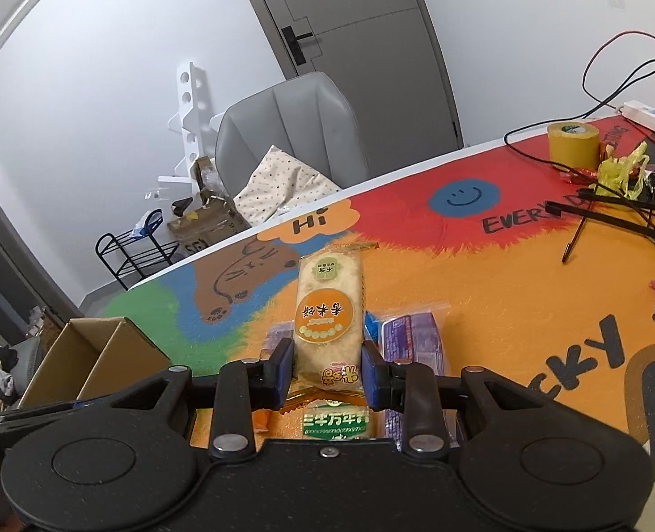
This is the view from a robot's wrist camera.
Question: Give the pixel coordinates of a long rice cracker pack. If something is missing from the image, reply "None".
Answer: x=329, y=316

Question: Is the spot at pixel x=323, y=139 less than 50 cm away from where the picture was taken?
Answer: no

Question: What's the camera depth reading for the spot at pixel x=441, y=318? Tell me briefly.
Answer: 27.4 cm from the camera.

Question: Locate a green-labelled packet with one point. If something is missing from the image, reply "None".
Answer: x=335, y=423

